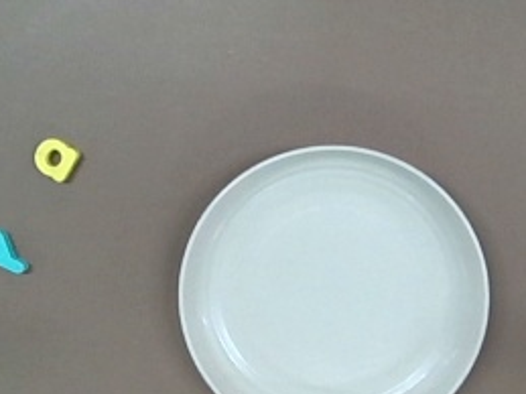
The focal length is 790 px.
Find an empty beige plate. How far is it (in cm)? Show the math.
Location: (336, 297)
Endpoints: (177, 297), (490, 297)
Apparent size = 490 − 177 = 313 px
Actual size ≈ 20.1 cm
Distance from the camera = focal length × actual size / apparent size = 790 × 20.1 / 313 = 50.7 cm
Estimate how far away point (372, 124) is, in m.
0.511
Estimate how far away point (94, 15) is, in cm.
50.7
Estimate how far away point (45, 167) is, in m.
0.521
